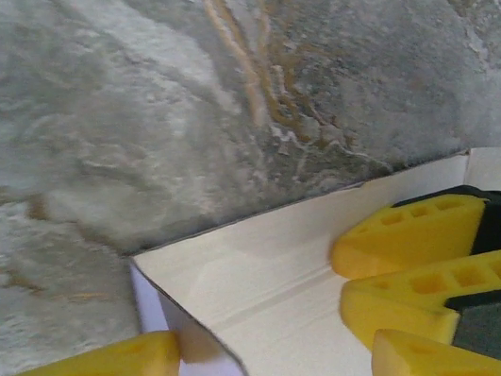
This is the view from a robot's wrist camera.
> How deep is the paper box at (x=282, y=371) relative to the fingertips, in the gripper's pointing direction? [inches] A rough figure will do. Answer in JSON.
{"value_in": 2}
